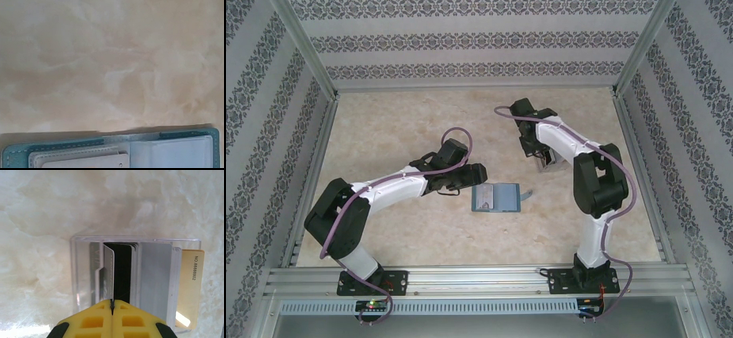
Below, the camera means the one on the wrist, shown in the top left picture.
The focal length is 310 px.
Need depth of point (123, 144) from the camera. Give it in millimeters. I'd estimate 177 millimeters.
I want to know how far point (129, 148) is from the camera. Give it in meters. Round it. 0.18 meters from the camera.
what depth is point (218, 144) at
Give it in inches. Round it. It's roughly 9 inches from the lens.
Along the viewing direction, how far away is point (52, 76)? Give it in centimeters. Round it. Its depth is about 16 centimeters.
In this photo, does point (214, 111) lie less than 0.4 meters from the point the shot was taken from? Yes
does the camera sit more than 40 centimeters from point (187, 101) No
